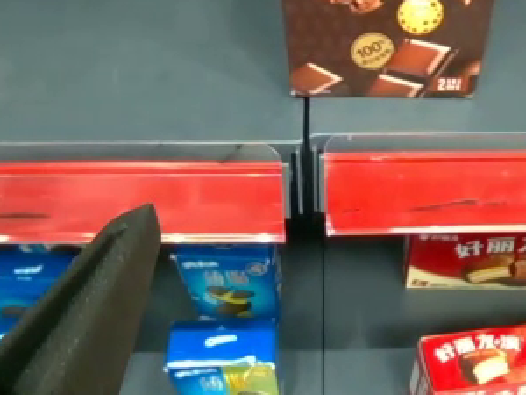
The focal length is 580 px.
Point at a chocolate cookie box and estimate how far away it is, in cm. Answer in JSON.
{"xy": [388, 7], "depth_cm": 25.7}
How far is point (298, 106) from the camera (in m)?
0.294
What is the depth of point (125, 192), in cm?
27.5
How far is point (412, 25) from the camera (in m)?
0.266
